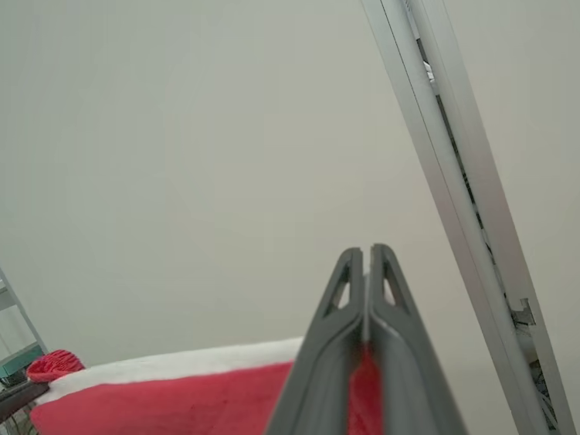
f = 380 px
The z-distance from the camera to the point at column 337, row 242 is 47.9 cm.
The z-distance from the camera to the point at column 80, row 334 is 83.4 cm.
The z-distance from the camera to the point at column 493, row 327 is 41.2 cm.
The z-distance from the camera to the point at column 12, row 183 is 78.0 cm.
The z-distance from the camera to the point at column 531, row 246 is 36.5 cm.
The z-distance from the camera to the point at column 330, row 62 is 41.0 cm.
